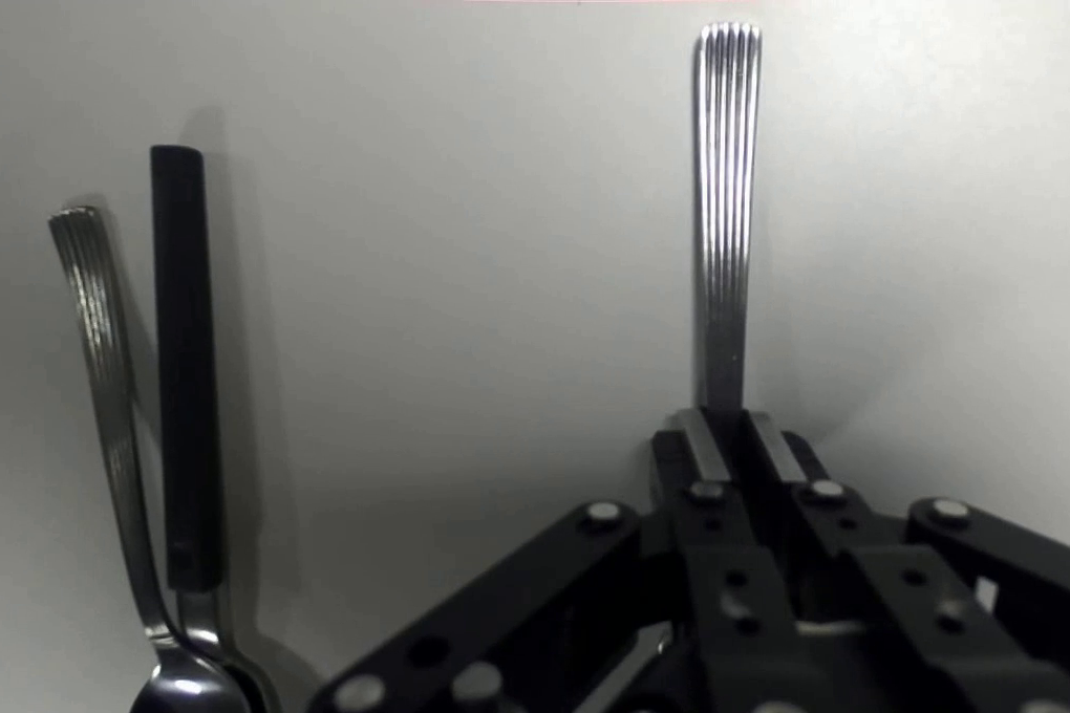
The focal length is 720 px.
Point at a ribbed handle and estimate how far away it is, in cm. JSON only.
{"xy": [726, 190], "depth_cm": 16.0}
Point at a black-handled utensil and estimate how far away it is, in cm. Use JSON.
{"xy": [183, 368], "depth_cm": 17.9}
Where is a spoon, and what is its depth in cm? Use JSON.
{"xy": [189, 712], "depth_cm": 18.8}
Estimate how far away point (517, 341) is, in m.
0.17
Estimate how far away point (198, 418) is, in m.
0.18
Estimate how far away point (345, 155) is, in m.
0.17
